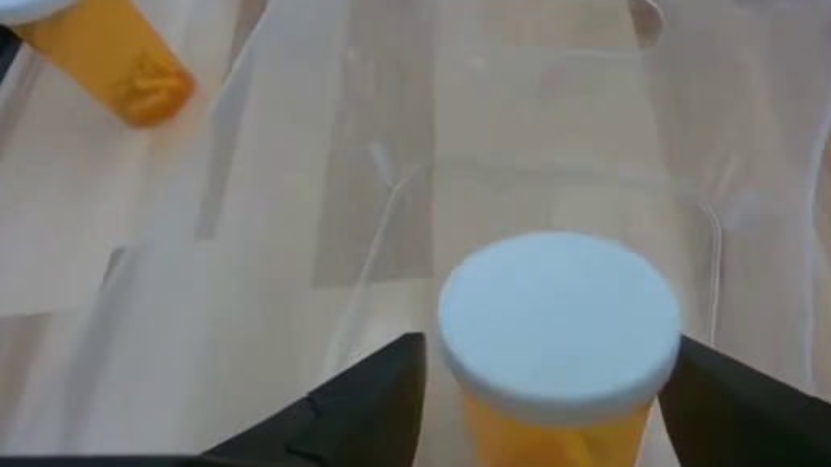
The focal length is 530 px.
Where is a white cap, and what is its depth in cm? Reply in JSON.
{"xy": [561, 319], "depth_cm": 9.2}
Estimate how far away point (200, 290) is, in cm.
19.7
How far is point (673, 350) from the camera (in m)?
0.09
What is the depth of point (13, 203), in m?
0.23
